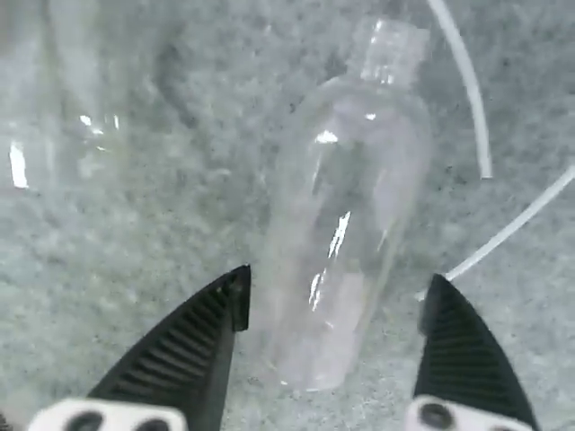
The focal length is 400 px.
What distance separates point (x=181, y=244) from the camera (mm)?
~160 millimeters.

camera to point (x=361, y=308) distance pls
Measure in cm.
~17.1 centimeters.

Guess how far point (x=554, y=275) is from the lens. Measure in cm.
~16.2 centimeters.

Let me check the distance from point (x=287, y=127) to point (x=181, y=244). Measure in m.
~0.062 meters.

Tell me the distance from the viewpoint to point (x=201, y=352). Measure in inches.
~3.7 inches.

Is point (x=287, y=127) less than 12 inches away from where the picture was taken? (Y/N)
Y.

